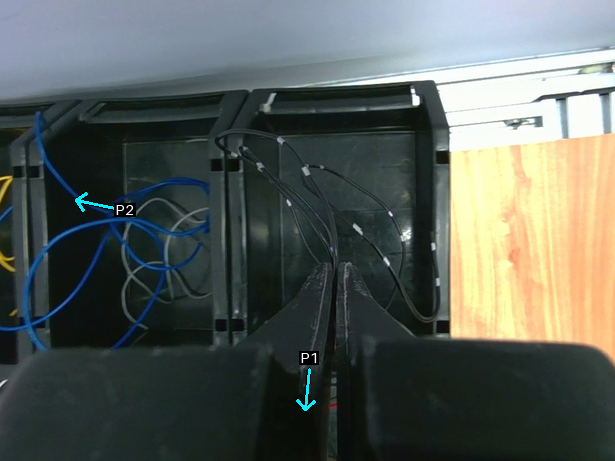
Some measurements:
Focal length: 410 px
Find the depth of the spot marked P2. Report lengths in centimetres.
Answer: 27.3 centimetres
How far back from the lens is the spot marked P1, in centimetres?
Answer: 5.2 centimetres
